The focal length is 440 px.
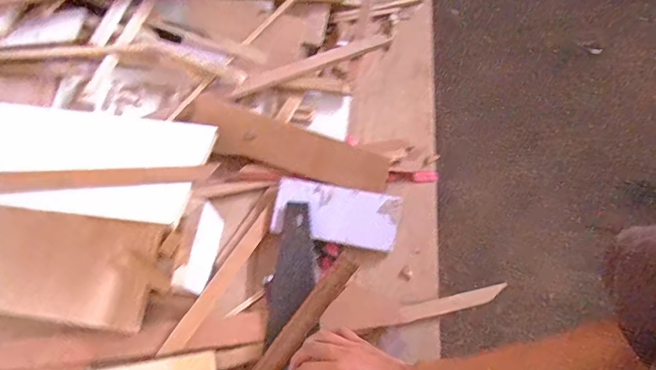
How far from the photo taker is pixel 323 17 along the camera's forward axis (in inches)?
31.53

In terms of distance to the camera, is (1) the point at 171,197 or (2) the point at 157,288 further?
(2) the point at 157,288

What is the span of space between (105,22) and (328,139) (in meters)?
0.437

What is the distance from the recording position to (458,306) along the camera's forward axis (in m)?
0.675

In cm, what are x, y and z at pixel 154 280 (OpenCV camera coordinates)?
(-26.2, 14.4, 66.3)

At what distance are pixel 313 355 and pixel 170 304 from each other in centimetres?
26.2

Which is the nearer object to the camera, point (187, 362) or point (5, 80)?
point (187, 362)

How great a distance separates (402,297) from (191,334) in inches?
12.63

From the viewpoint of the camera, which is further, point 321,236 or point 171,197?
point 321,236

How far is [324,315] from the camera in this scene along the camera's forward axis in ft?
2.185

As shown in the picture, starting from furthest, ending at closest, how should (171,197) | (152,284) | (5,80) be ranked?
(5,80)
(152,284)
(171,197)

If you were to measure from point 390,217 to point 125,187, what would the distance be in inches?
15.37

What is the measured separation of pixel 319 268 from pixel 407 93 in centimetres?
35.5

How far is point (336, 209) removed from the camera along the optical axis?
0.697m

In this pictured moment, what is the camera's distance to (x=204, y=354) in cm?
63.1

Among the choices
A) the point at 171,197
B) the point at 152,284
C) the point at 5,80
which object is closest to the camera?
the point at 171,197

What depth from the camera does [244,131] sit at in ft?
2.374

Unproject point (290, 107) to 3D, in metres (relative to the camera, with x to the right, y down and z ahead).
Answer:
(-0.065, -0.132, 0.757)

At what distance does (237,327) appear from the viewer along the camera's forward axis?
0.648 metres

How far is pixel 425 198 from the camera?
732 mm

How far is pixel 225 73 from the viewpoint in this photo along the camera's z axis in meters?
0.724

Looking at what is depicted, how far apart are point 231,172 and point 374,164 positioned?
23.5 centimetres

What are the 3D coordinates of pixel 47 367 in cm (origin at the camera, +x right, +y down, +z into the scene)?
(-39.2, 25.5, 61.7)
